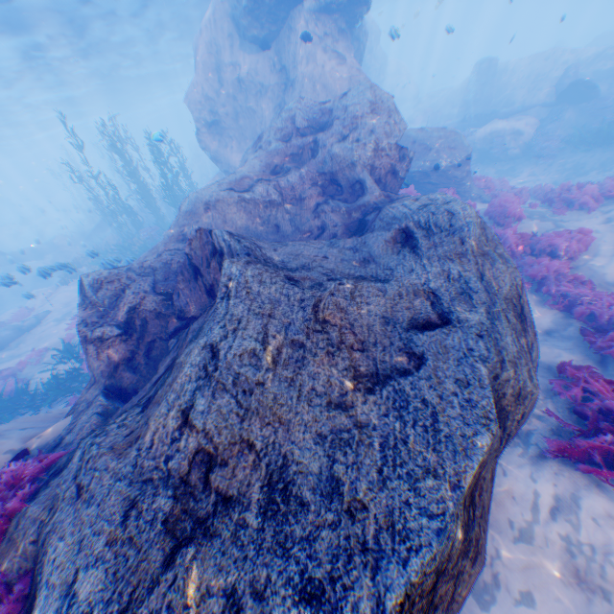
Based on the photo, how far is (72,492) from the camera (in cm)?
309

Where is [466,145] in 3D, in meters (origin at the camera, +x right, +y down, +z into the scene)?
(6.65, -6.73, 12.78)

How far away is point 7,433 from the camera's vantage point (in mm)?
4949

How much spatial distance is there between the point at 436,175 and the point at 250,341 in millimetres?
12892

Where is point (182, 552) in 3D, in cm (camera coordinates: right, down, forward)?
(-98, 193, 242)

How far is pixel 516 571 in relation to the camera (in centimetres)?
376

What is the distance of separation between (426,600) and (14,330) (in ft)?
68.6

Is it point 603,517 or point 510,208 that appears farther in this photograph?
point 510,208

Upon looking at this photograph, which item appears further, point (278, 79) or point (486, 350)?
point (278, 79)

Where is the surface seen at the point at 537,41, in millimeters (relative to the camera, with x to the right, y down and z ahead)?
(57588, -66209, 76625)

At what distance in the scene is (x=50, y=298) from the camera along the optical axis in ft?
63.4

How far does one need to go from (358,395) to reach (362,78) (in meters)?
15.7

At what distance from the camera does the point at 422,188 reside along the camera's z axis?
13734mm

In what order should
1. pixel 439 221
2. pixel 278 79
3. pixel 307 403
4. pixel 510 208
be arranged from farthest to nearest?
pixel 278 79
pixel 510 208
pixel 439 221
pixel 307 403

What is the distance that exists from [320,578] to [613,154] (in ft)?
71.8

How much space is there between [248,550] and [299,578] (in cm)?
44

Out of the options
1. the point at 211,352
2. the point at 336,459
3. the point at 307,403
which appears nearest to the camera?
the point at 336,459

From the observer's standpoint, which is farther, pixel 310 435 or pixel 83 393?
pixel 83 393

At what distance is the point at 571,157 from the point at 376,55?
21.1 metres

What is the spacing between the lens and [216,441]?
9.81 ft

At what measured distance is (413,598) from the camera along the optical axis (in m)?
2.01

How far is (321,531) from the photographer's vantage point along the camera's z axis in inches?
91.7

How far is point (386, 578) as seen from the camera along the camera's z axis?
6.70 feet
